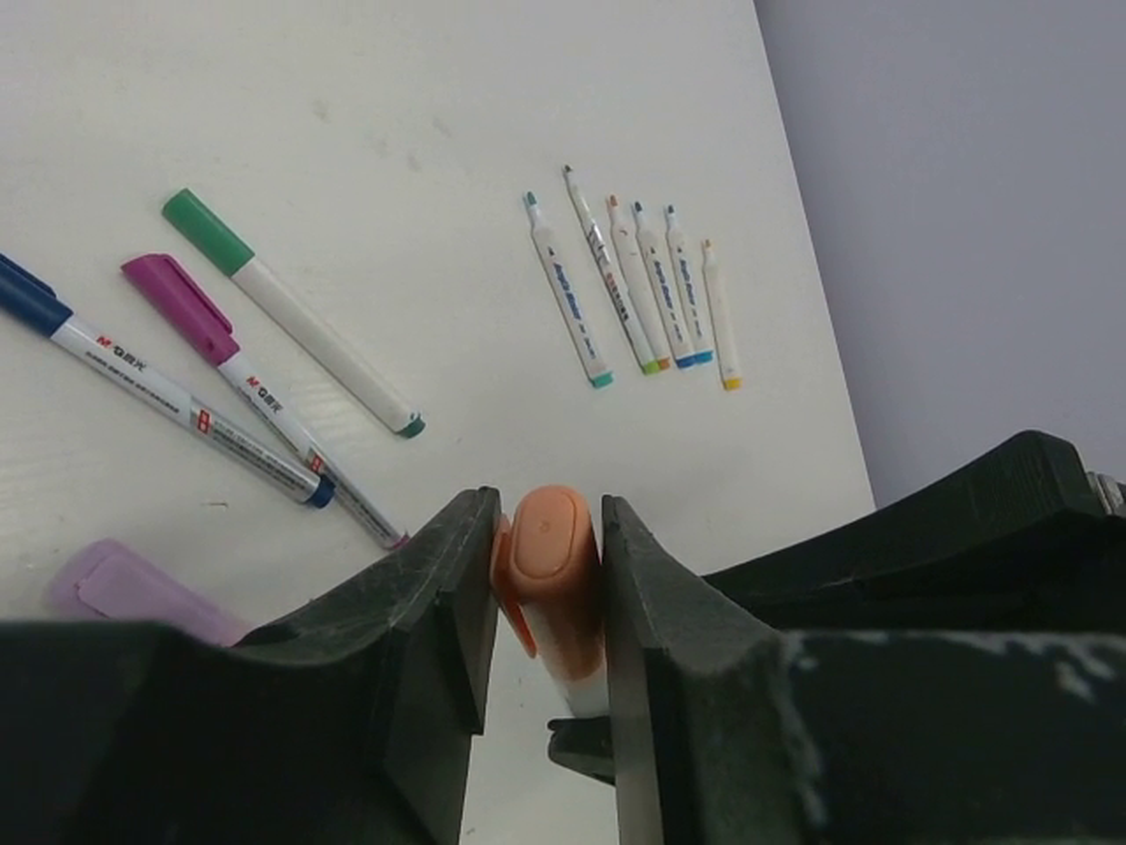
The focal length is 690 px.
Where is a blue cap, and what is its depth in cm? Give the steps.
Position in the image: (29, 300)
Opposite edges: (14, 316), (39, 280)
Span in pixels = √((39 - 14)² + (316 - 280)²) = 44 px
Actual span ≈ 1.2 cm
Depth = focal length · actual span / span in pixels = 690 · 1.2 / 44 = 18.8 cm
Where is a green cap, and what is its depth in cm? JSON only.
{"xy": [185, 212], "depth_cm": 23.4}
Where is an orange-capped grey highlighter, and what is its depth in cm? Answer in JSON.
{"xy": [546, 571], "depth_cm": 11.8}
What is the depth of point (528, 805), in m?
0.306
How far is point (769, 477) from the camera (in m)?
0.520
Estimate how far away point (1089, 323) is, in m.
0.576
